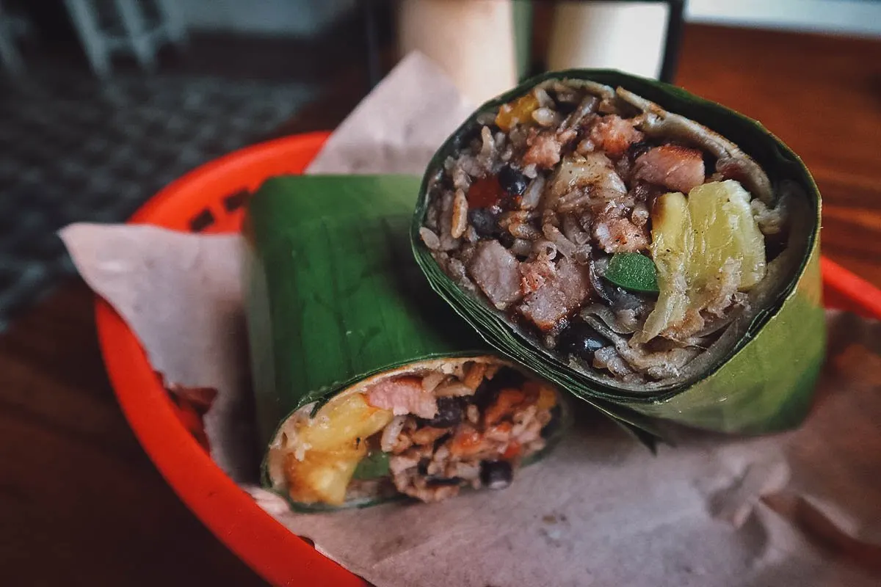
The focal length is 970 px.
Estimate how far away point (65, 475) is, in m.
0.21
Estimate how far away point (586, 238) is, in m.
0.18
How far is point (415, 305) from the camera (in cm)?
19.8
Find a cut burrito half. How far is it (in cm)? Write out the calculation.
Pixel: (621, 237)
Opposite edges: (427, 177), (818, 304)
Apparent span = √((818 - 427)² + (304 - 177)²) = 411 px
Physical span ≈ 7.5 cm
Distance from the camera = focal length × physical span / apparent span = 970 × 7.5 / 411 = 17.7 cm
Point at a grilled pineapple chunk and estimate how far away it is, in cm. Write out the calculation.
Pixel: (702, 250)
Opposite edges: (644, 341), (739, 185)
Apparent span = √((739 - 644)² + (341 - 185)²) = 183 px
Physical span ≈ 3.2 cm
Distance from the camera = focal length × physical span / apparent span = 970 × 3.2 / 183 = 17.0 cm
